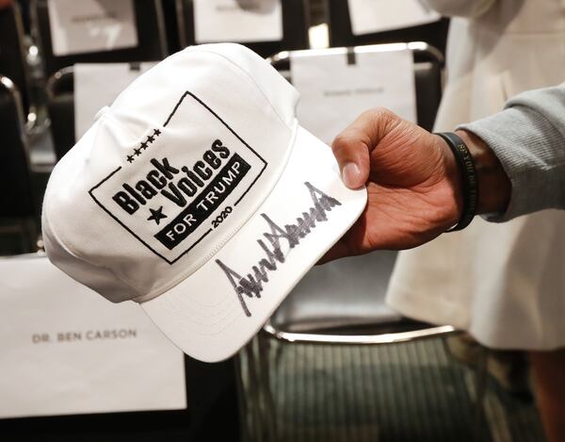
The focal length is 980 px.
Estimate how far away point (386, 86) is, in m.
1.08
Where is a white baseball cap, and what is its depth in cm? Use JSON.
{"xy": [198, 199], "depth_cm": 66.6}
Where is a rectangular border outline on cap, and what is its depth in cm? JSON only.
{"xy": [164, 124], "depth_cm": 65.1}
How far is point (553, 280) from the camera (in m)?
0.92
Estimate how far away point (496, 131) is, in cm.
72.3
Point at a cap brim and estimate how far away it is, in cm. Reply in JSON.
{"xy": [262, 257], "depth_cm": 66.9}
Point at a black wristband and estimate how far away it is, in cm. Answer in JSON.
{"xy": [465, 178], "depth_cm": 73.4}
